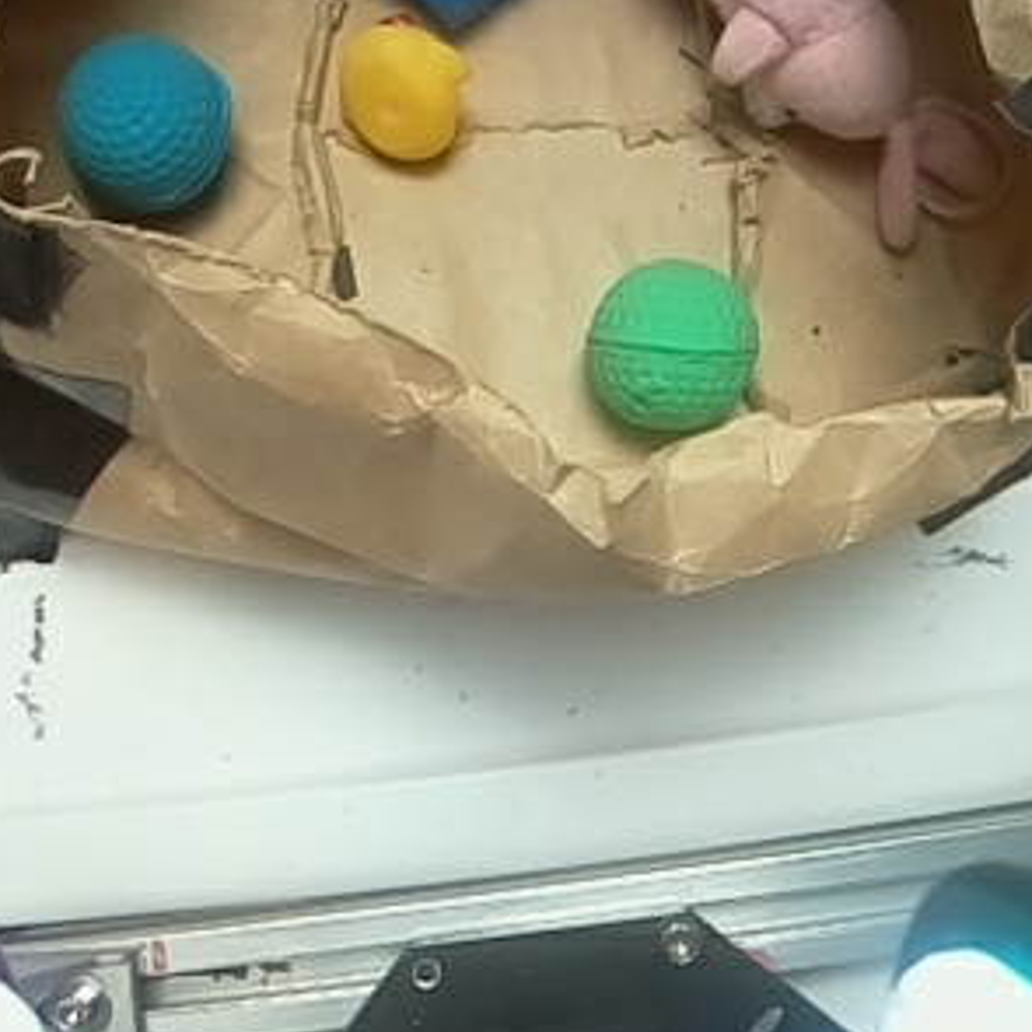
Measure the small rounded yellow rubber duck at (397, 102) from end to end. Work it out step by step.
Physical size ≈ 3.1 cm
Endpoints: (385, 157), (415, 27)
Size in pixels = sqrt((415 - 385)^2 + (157 - 27)^2) = 133 px
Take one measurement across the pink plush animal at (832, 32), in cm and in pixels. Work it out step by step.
Physical size ≈ 3.7 cm
Endpoints: (740, 90), (882, 1)
Size in pixels = sqrt((882 - 740)^2 + (90 - 1)^2) = 168 px
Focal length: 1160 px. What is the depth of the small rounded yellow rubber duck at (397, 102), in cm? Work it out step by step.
Depth = focal length * physical size / size in pixels = 1160 * 3.1 / 133 = 27.0 cm
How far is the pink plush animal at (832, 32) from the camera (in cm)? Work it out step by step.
Depth = focal length * physical size / size in pixels = 1160 * 3.7 / 168 = 25.5 cm
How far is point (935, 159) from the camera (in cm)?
28.6
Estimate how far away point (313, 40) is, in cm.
30.1
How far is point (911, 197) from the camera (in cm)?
27.9
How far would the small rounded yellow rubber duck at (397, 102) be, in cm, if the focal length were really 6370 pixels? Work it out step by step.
Depth = focal length * physical size / size in pixels = 6370 * 3.1 / 133 = 148.5 cm
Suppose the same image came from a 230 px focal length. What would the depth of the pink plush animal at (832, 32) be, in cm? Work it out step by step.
Depth = focal length * physical size / size in pixels = 230 * 3.7 / 168 = 5.1 cm
